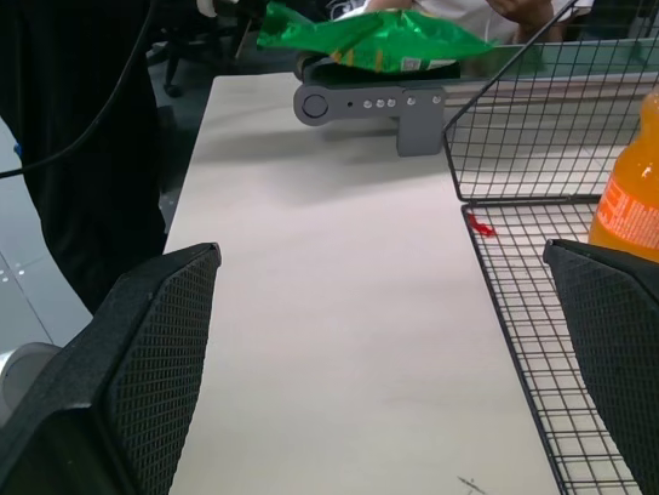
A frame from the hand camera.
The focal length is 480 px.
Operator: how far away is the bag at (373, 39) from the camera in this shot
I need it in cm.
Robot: 39 centimeters
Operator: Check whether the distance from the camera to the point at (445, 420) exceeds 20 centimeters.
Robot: Yes
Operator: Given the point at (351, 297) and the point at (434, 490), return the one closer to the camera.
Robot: The point at (434, 490)
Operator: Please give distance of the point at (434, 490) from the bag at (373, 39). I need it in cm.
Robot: 33 centimeters
